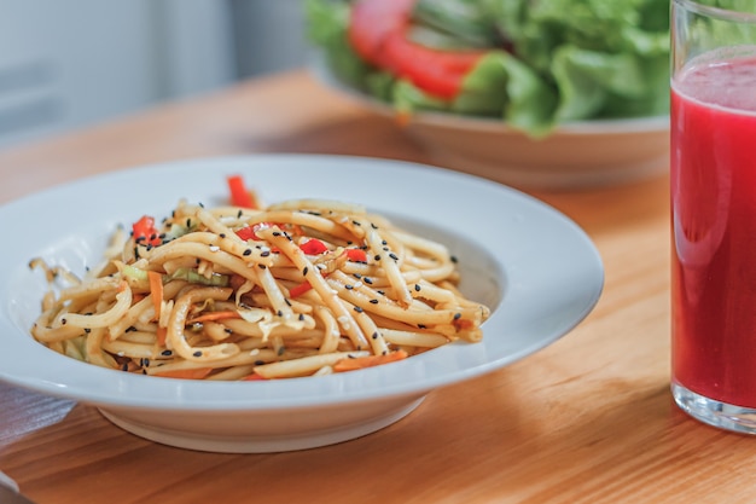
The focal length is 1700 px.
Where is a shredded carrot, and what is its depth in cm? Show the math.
Location: (368, 361)
Opposite edges: (333, 368), (406, 354)
Span in pixels = √((406 − 333)² + (368 − 354)²) = 74 px
Actual span ≈ 2.7 cm
Depth = focal length × actual span / span in pixels = 1700 × 2.7 / 74 = 62.0 cm
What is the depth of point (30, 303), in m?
0.701
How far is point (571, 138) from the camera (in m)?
0.872
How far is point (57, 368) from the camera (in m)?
0.600
